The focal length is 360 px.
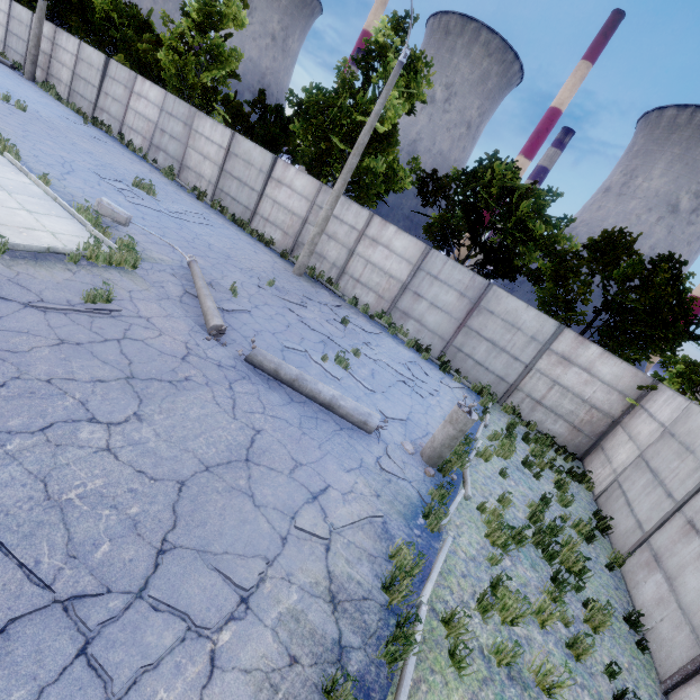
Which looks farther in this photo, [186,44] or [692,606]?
[186,44]

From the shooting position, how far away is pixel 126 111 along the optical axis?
69.7 ft

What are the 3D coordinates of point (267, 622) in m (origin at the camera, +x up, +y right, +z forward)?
(-2.66, -0.81, 3.54)

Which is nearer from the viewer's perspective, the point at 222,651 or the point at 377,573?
the point at 222,651

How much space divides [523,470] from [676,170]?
264 ft

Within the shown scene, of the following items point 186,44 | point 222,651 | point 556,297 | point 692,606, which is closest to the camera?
point 222,651

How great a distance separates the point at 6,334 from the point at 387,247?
42.4 ft

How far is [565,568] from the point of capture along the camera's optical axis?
6.20 meters

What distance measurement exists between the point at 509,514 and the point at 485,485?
738 mm

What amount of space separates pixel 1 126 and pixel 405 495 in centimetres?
1773

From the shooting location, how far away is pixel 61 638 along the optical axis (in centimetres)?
274

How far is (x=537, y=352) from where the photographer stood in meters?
13.4

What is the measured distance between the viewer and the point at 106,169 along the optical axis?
46.9ft

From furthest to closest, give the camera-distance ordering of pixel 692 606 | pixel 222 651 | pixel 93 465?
pixel 692 606
pixel 93 465
pixel 222 651

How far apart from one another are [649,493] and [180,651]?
10200 mm

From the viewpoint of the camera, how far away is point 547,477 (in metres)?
10.3

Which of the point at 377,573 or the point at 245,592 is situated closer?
the point at 245,592

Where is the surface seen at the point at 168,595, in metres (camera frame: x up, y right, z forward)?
(-2.23, -1.65, 3.28)

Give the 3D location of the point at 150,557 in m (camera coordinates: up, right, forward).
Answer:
(-2.01, -1.93, 3.50)

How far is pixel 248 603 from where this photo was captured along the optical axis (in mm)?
3595

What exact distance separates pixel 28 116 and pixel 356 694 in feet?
74.7

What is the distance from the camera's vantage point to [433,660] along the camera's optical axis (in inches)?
160

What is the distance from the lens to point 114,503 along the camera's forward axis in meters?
3.75
